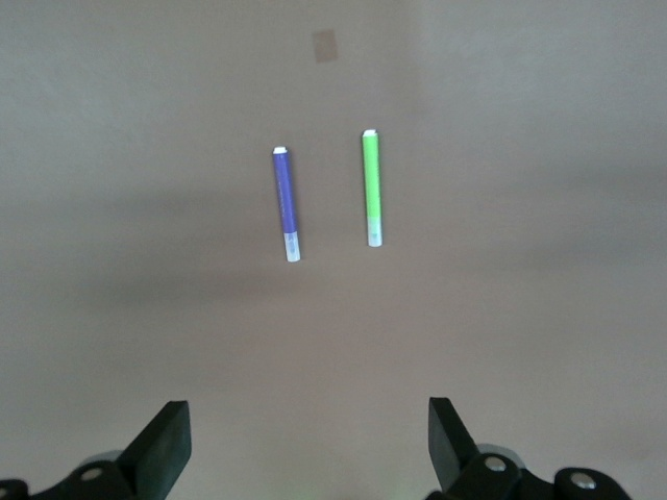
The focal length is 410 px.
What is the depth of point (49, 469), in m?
0.581
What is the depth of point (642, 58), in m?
0.430
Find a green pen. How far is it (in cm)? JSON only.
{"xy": [369, 140], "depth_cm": 44.3}
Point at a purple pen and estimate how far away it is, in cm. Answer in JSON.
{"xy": [281, 156], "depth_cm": 44.9}
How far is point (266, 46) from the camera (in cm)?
41.7
